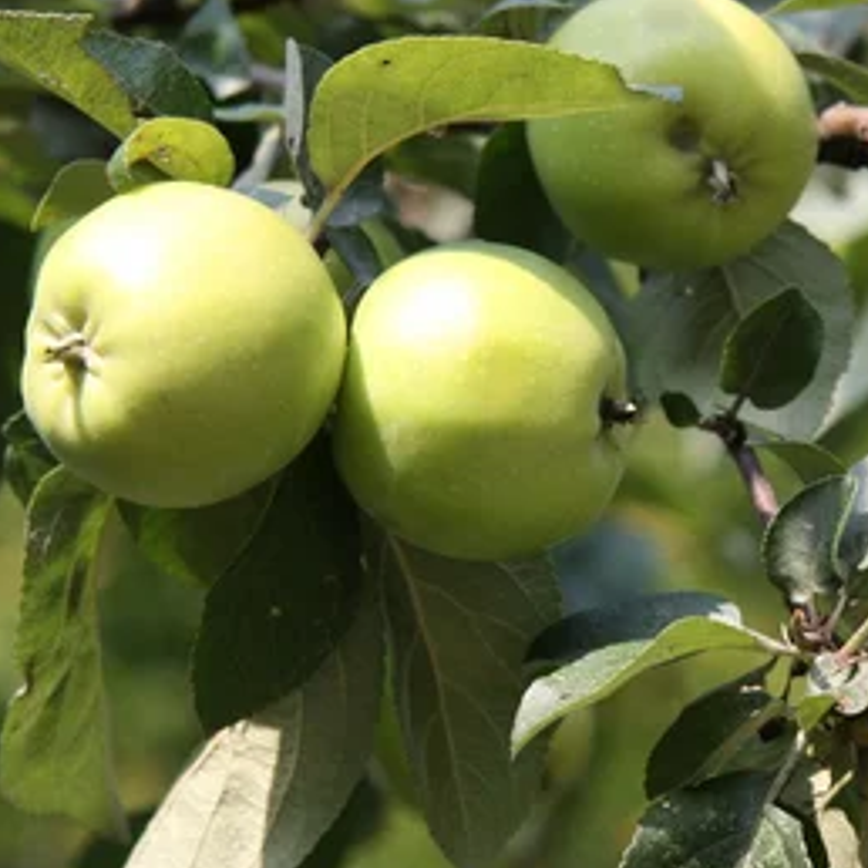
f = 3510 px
the cluster of green apple @ [439, 328] length (cm):
16
the green apple @ [179, 344] camera depth (cm):
68
the green apple @ [179, 344] physical width (cm):
6
the cluster of green apple @ [439, 328] distance from viewpoint (cm):
70
